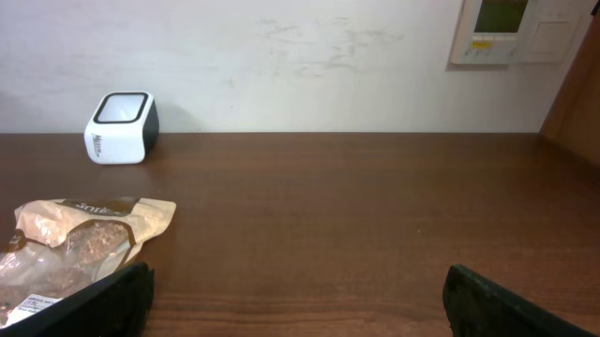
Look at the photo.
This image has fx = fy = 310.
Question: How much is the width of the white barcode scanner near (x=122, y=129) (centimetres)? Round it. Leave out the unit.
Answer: 12

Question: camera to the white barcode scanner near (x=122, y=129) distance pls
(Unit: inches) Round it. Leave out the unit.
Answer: 19

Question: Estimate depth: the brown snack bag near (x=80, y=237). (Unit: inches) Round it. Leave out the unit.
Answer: 12

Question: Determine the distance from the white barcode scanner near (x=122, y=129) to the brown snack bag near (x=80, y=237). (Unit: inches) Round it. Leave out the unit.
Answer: 9

